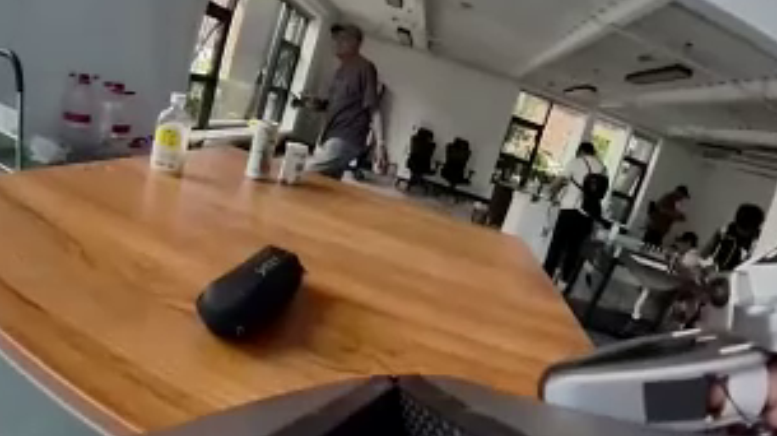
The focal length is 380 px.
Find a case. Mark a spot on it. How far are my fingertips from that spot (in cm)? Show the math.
Where the fingertips would meet: at (406, 355), depth ≈ 11.0 cm
Case: at (248, 294), depth ≈ 36.6 cm
Ahead = object depth − fingertip depth = 36.6 − 11.0 = 25.6 cm
Right of the fingertips ≈ -14.0 cm
Down from the fingertips ≈ 6.3 cm
Total distance = √(ahead² + right² + down²) = √(25.6² + (-14.0)² + 6.3²) = 29.9 cm
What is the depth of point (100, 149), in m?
2.284
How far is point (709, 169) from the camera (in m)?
4.248
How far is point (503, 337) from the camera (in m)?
0.490
